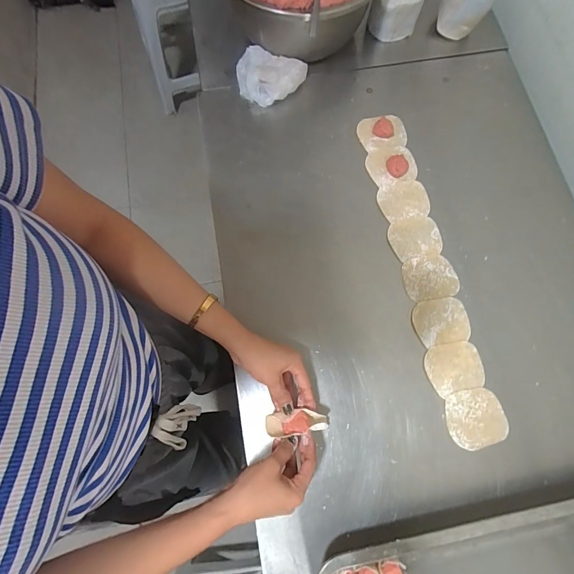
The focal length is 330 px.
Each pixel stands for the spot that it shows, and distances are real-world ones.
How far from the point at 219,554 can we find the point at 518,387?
3.661 feet

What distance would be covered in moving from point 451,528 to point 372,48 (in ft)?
2.621

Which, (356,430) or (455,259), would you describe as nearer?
(356,430)

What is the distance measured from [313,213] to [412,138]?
0.240m

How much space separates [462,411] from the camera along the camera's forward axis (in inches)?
18.65

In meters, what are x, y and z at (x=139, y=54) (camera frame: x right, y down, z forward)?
(-0.719, -1.135, 1.617)

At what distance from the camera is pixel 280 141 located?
1.948ft

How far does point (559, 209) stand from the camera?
0.546 m

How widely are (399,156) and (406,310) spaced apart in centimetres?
26.3

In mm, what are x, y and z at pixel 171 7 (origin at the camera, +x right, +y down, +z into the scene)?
(-402, -973, 1155)

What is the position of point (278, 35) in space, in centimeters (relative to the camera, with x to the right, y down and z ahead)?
(-1.4, -42.2, 55.8)

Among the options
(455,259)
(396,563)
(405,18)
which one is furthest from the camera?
(405,18)

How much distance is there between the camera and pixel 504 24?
0.623m

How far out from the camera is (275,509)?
0.356 meters

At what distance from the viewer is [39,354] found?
0.191 m

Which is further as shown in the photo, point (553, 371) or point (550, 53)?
point (550, 53)

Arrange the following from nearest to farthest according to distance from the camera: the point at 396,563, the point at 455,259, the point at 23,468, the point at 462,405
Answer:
the point at 23,468 < the point at 396,563 < the point at 462,405 < the point at 455,259

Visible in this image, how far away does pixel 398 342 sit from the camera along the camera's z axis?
0.501m

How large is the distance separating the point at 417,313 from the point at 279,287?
218 mm

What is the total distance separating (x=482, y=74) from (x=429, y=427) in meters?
0.633

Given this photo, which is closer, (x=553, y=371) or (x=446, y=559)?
(x=446, y=559)

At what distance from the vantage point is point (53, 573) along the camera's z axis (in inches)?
11.50

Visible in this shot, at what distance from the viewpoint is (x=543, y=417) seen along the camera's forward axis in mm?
479
